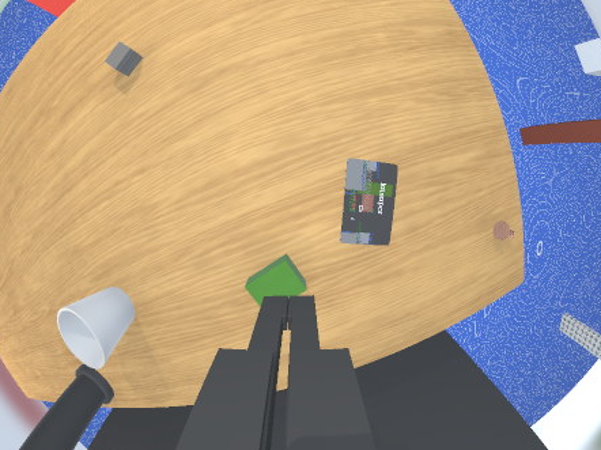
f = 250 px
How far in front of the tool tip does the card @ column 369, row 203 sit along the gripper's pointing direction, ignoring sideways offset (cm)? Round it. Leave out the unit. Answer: 11
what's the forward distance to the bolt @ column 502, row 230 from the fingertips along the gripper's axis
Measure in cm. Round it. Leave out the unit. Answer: 10
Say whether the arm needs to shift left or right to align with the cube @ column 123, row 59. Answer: left
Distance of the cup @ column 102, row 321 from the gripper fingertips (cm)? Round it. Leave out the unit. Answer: 22
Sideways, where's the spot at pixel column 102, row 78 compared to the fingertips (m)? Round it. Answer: 0.25 to the left
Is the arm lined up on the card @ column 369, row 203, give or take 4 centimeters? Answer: no
